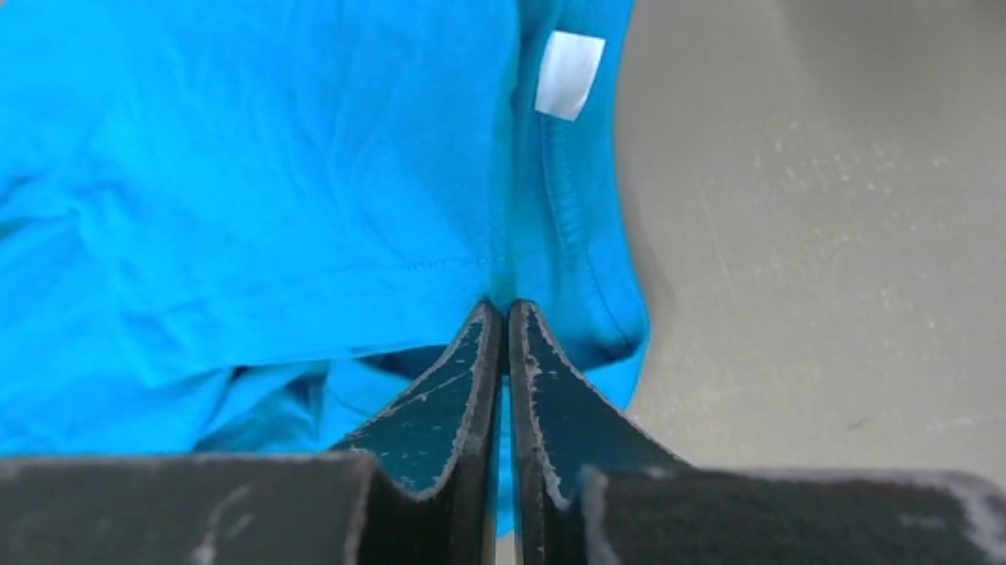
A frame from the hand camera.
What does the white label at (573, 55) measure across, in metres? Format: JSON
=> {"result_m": 0.016}
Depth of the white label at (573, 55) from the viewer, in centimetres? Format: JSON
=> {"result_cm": 22.3}
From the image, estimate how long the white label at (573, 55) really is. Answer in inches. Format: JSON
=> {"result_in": 1.0}
